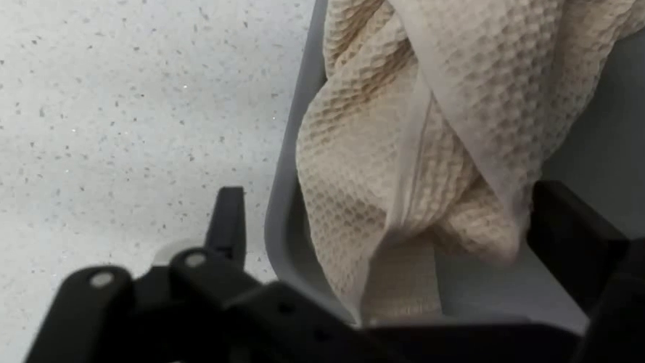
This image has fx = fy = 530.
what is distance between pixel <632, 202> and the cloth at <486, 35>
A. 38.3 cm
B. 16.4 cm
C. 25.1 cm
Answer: B.
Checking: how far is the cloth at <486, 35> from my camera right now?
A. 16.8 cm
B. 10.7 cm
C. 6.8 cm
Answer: A.
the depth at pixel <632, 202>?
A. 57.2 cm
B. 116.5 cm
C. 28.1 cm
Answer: C.
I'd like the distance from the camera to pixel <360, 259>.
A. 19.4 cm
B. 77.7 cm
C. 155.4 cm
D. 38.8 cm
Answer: A.
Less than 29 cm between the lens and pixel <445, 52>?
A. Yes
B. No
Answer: A.
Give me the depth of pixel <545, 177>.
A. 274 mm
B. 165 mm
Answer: A.
